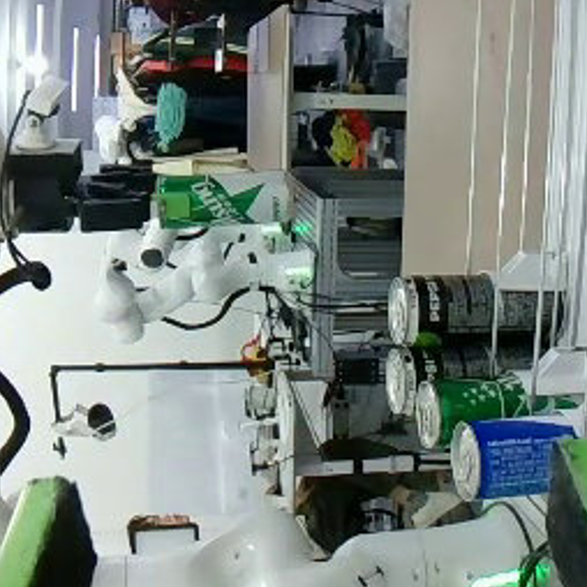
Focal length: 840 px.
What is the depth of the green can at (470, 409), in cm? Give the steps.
True size ≈ 10.9 cm
Endpoints: (413, 418), (558, 397)
Apparent size = sqrt((558 - 413)^2 + (418 - 397)^2) = 147 px
Depth = focal length * true size / apparent size = 840 * 10.9 / 147 = 62.3 cm
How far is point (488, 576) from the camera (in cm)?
106.6
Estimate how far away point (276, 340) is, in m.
3.115
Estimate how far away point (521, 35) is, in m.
0.771
